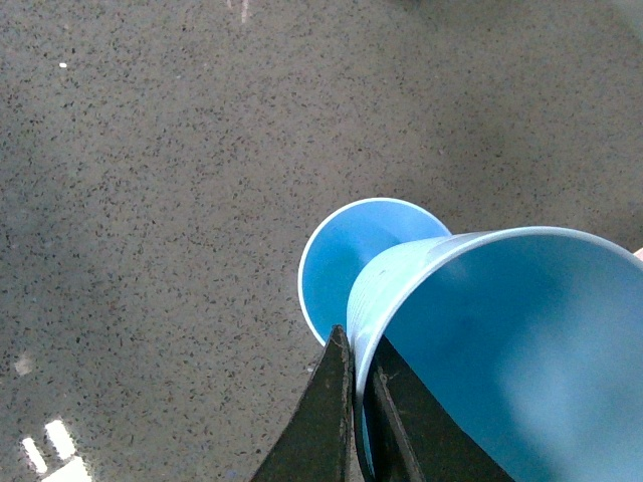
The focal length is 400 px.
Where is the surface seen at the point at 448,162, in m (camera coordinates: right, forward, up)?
(0.089, 0.281, 0.059)

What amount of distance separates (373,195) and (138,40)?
0.187 meters

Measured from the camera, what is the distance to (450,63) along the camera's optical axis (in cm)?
29.9

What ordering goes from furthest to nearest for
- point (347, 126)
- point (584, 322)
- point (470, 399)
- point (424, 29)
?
point (424, 29) → point (347, 126) → point (470, 399) → point (584, 322)

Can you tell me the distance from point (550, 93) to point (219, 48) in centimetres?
25.0

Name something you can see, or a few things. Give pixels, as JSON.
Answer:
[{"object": "standing cup", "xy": [346, 260]}]

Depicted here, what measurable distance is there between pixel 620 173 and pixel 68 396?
0.401m

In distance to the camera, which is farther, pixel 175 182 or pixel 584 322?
pixel 175 182

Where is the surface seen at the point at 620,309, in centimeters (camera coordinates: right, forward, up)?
(7.4, 9.9, -1.6)

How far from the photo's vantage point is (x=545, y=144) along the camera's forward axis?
0.298 m

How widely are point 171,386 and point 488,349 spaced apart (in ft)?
0.564

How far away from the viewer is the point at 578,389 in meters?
0.115

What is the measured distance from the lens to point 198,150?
25.4cm

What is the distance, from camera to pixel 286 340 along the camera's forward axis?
240 mm

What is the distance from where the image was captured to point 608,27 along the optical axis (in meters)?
0.332

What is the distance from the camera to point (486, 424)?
13.1 centimetres

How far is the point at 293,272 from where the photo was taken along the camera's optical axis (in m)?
0.249

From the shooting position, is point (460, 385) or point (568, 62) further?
point (568, 62)
